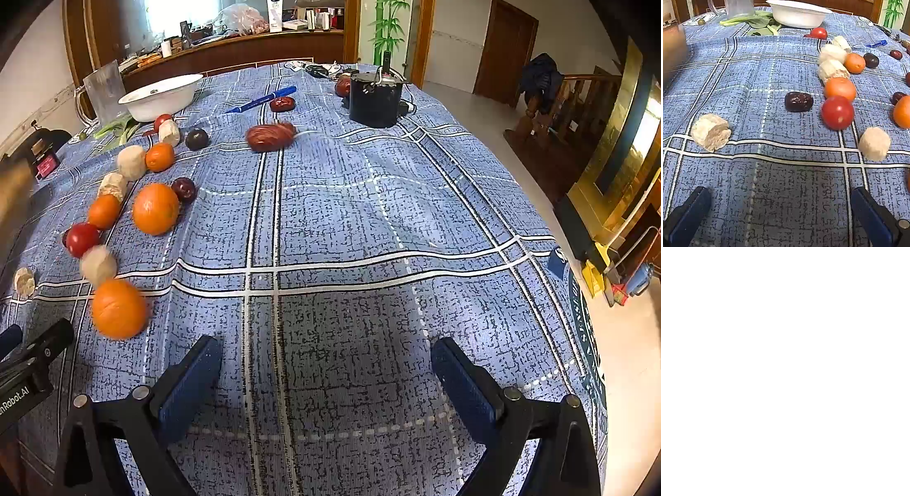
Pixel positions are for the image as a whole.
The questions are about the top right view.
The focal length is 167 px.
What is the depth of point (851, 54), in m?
0.196
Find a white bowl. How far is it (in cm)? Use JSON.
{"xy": [798, 14], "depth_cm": 26.4}
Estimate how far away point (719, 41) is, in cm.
24.1
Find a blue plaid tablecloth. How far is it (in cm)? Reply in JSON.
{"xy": [782, 168], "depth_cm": 12.4}
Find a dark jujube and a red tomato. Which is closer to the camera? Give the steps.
Dark jujube: pixel (799, 102), depth ≈ 15.0 cm
Red tomato: pixel (837, 113), depth ≈ 12.7 cm
Depths: 12.7 < 15.0
Closer to the camera: red tomato
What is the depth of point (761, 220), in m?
0.100
